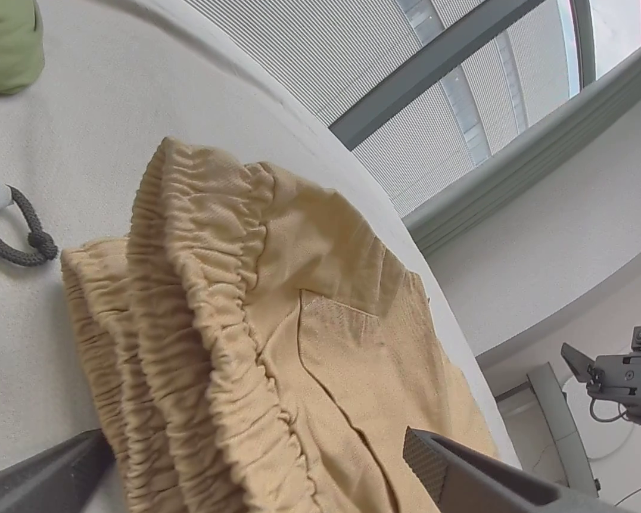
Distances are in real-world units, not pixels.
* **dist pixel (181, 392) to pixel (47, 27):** 26.5 cm
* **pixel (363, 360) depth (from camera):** 18.5 cm
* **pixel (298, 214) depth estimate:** 10.4 cm
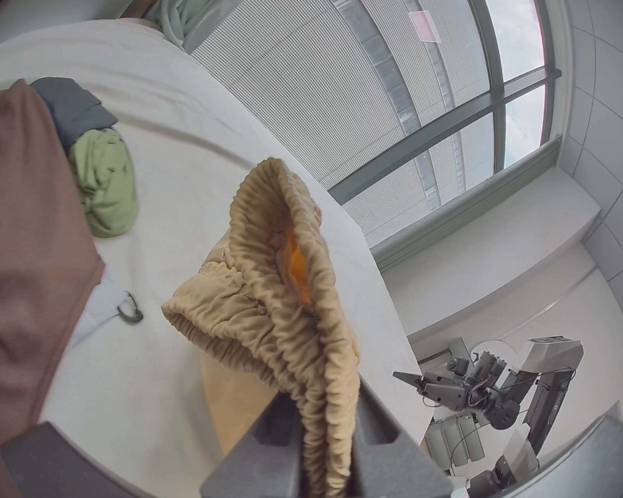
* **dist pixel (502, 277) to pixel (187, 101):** 246.4 cm
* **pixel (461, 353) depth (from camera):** 163.8 cm
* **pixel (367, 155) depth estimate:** 138.5 cm
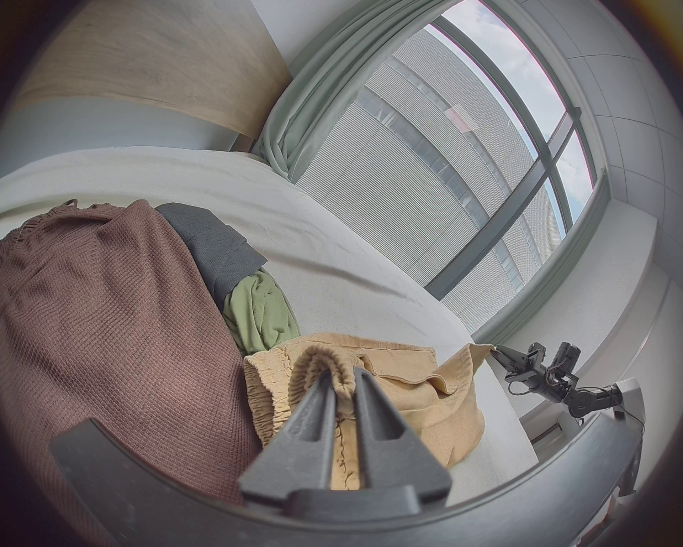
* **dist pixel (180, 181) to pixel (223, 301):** 30.6 cm
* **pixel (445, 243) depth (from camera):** 127.7 cm
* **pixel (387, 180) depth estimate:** 104.1 cm
